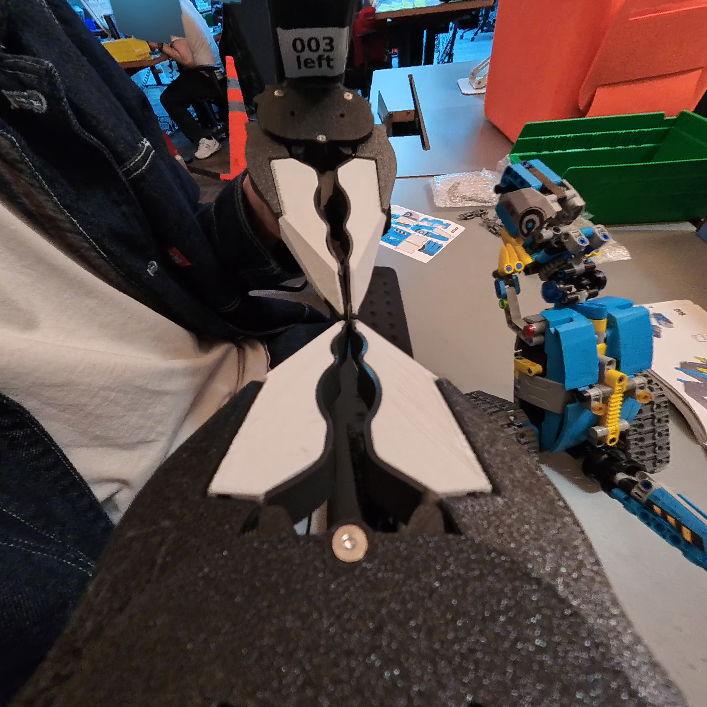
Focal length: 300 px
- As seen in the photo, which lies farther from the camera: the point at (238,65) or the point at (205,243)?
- the point at (238,65)
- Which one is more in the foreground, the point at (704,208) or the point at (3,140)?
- the point at (3,140)
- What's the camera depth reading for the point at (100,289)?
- ~10 inches
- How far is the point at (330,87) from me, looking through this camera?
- ~8 inches
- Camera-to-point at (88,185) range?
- ~9 inches
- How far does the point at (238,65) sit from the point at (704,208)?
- ~52 inches
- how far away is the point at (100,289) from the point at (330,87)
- ~9 inches
